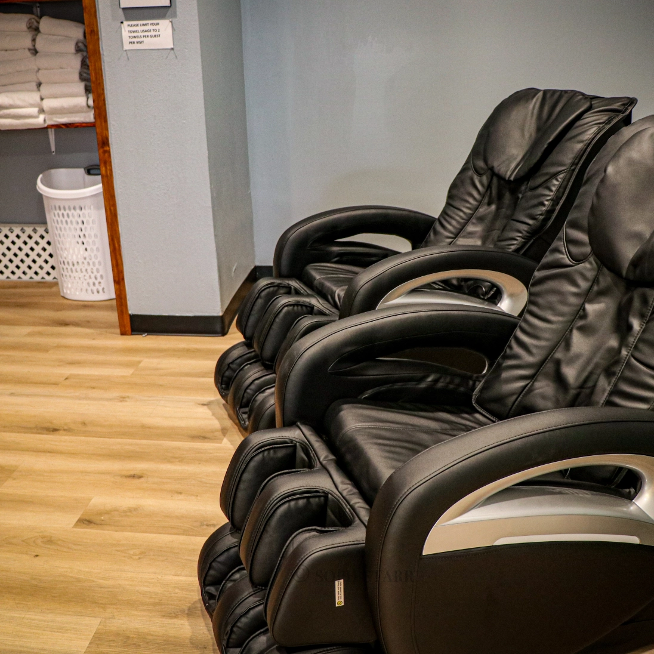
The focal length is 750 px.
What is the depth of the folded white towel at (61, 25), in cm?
322.5
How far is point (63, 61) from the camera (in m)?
3.266
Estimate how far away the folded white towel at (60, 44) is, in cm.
324.4
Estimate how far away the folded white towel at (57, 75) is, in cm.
327.0
